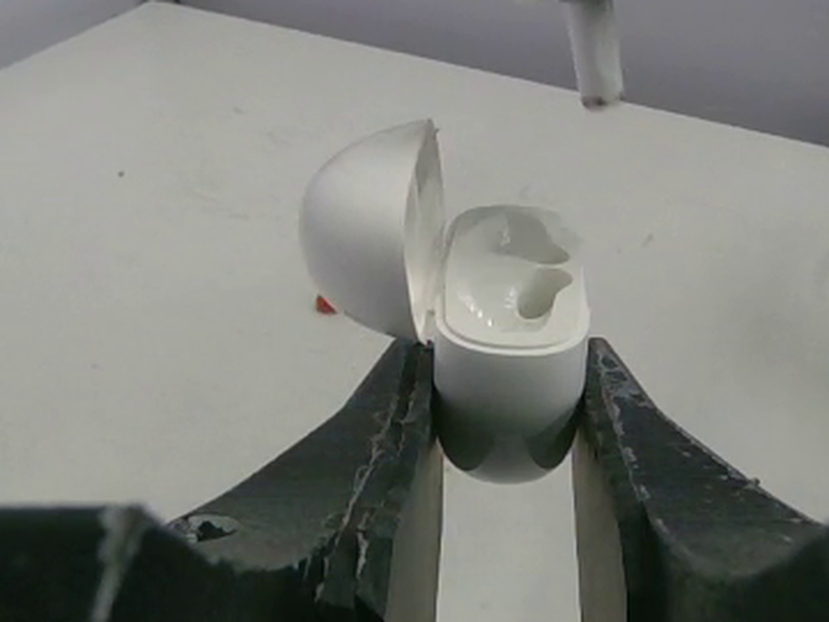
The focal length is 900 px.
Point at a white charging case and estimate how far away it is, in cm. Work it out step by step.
Pixel: (492, 290)
Endpoints: (354, 144), (569, 419)
Size in the image = sqrt((569 - 354)^2 + (419 - 144)^2) = 349 px
Actual size: about 4.7 cm
Distance = focal length * actual size / size in the image = 900 * 4.7 / 349 = 12.1 cm
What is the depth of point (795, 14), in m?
0.72
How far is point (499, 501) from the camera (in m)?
0.40
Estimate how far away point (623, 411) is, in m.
0.11
